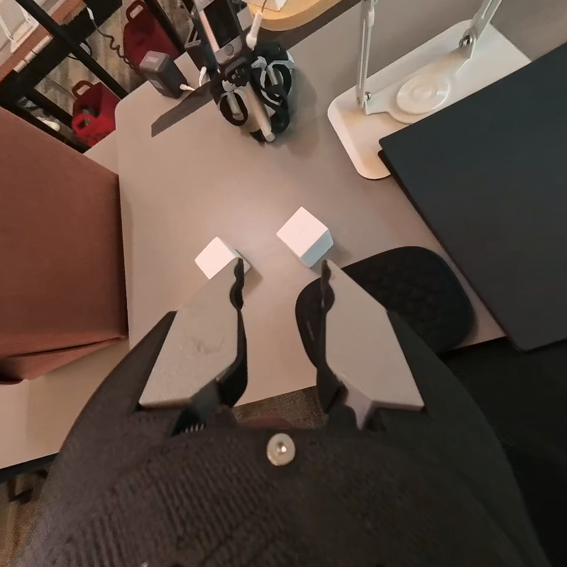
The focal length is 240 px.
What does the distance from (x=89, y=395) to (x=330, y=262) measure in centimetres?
58.5

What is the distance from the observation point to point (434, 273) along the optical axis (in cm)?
26.2

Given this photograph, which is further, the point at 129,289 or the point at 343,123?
the point at 129,289

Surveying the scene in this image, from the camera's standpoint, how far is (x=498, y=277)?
0.242 meters

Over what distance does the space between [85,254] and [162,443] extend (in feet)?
1.659

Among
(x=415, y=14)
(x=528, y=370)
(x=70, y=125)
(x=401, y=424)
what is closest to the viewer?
(x=401, y=424)

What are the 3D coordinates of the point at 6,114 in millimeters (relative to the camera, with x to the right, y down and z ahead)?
(-442, -270, 379)

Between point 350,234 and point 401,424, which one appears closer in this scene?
point 401,424

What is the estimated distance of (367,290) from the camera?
0.925 feet

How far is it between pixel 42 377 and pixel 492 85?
0.949 metres

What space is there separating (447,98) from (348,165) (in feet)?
0.466

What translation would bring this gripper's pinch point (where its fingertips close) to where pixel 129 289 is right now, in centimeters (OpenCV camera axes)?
(-28.7, 2.7, 29.3)

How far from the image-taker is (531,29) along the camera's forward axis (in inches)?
11.76

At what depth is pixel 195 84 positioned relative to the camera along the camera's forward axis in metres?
0.514

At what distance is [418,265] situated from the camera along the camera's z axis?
26.9cm

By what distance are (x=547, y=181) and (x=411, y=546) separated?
0.360 m

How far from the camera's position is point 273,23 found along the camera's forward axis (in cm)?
20.9

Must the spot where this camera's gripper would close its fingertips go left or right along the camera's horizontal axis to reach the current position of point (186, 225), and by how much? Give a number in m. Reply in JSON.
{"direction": "left", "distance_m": 0.177}

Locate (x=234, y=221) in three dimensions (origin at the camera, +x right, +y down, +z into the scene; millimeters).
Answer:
(-81, -102, 395)

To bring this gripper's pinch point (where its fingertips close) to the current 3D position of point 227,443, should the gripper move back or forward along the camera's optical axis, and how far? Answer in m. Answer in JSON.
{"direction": "back", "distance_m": 0.101}

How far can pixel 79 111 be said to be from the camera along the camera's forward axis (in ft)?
6.130

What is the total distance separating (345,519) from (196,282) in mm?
389

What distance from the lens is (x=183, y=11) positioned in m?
2.063

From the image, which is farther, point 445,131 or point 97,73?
point 97,73

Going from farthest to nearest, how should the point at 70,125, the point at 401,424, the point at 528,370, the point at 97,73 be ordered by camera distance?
the point at 70,125, the point at 97,73, the point at 528,370, the point at 401,424

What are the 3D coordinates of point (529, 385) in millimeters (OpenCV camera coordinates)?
(217, 90, 210)

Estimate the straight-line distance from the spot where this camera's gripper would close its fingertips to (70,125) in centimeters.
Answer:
263.4
